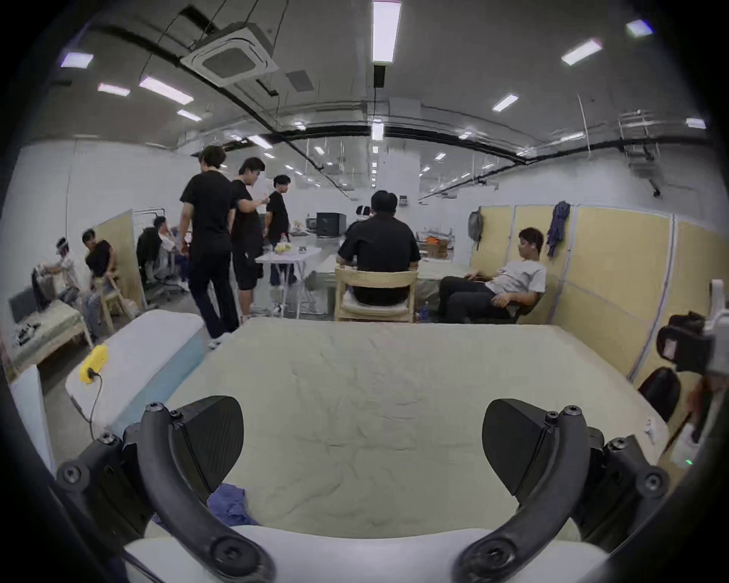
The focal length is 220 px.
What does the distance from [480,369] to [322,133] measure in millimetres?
6601

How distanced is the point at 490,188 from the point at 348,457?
3.765 metres

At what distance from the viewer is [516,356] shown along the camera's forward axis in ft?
2.668

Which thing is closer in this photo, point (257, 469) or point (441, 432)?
point (257, 469)

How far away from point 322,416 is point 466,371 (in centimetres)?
55.0

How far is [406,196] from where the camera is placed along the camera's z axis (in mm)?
5994

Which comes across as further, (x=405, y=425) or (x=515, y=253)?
(x=515, y=253)

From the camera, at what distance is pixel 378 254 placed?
1356 mm

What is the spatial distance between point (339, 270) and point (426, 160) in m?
7.181

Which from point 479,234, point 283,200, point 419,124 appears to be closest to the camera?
point 283,200

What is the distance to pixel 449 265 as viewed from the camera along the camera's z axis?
8.942ft

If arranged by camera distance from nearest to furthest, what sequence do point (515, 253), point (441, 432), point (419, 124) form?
point (441, 432) → point (515, 253) → point (419, 124)

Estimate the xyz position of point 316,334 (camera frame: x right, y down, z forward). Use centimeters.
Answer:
(-22.9, 19.7, 98.7)

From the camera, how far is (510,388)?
0.629m

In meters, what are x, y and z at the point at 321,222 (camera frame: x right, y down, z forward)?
(-1.638, -2.628, 7.712)

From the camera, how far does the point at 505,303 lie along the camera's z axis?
1.285 metres

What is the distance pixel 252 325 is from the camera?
1.021 meters

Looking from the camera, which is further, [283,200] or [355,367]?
[283,200]

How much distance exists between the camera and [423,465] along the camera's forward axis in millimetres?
404

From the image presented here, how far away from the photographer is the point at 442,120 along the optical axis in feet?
16.947

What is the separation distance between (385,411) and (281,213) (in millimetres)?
2622

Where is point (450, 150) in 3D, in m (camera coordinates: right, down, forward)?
(2.932, -4.885, 6.030)

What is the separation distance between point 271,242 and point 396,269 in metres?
1.921
